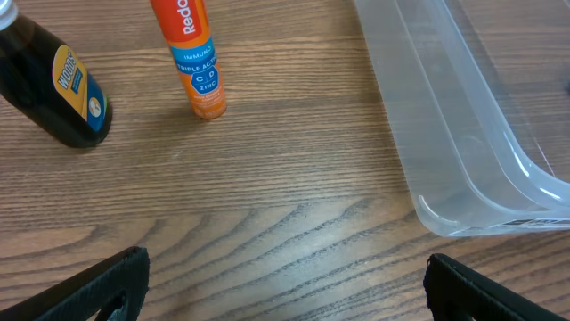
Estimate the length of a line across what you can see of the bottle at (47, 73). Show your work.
Physical span ≈ 4.6 cm
Opposite edges: (19, 109), (69, 48)
Span in the image = √((69 − 19)² + (109 − 48)²) = 79 px
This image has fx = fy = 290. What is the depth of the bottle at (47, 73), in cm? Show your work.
Depth = focal length × physical span ÷ span in the image = 290 × 4.6 ÷ 79 = 16.9 cm
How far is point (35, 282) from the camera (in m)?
0.171
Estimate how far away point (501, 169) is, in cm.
12.5
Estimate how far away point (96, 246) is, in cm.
18.1
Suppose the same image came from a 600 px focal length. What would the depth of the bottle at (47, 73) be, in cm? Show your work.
Depth = focal length × physical span ÷ span in the image = 600 × 4.6 ÷ 79 = 34.9 cm
